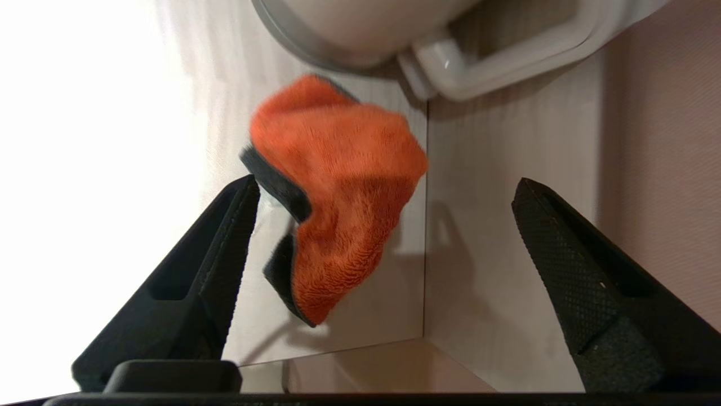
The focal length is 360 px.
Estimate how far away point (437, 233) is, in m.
0.293
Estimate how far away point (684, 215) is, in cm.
15.0
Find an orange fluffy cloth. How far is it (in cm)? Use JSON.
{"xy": [334, 158], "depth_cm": 21.4}
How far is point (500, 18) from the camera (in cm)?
20.8
